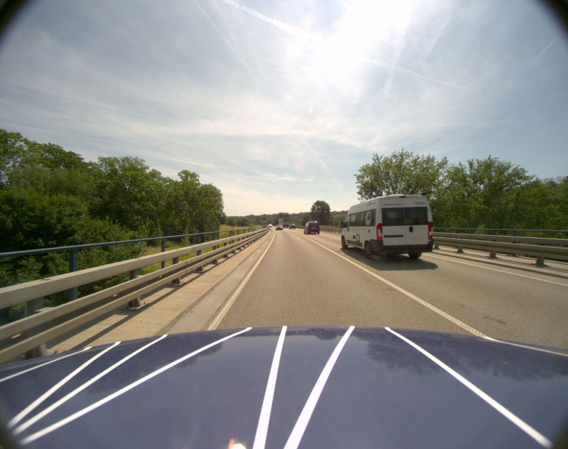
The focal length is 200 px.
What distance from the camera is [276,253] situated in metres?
11.2

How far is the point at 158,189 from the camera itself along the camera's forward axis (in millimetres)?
50307

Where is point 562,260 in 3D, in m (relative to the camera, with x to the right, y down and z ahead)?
(7.33, 0.88, 5.27)

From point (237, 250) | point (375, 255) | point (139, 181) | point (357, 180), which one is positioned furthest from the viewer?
point (139, 181)

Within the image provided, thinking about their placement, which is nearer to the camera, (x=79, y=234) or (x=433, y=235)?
(x=433, y=235)

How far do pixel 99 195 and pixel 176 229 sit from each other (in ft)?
70.5

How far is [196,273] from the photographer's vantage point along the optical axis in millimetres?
5128

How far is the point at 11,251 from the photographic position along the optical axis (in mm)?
16333

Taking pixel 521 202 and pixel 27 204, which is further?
pixel 521 202

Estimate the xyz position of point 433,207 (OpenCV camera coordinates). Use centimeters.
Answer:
(424, -54, 569)

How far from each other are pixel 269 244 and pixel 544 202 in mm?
91388

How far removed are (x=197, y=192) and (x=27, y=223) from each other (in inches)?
1512

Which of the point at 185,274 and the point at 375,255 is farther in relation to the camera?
the point at 375,255

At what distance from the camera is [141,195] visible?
54457mm

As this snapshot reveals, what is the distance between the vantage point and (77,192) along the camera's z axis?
36908 mm

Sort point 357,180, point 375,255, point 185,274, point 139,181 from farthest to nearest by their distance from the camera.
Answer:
point 139,181 → point 357,180 → point 375,255 → point 185,274

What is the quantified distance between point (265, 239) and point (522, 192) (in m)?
76.3

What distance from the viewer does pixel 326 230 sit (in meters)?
33.9

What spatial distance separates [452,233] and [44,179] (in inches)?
2242

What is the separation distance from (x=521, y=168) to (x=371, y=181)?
3796 cm

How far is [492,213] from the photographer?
47.9 m

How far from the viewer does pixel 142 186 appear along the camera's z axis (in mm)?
49431

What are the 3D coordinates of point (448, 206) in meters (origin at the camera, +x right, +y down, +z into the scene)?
(4.70, -0.57, 5.72)
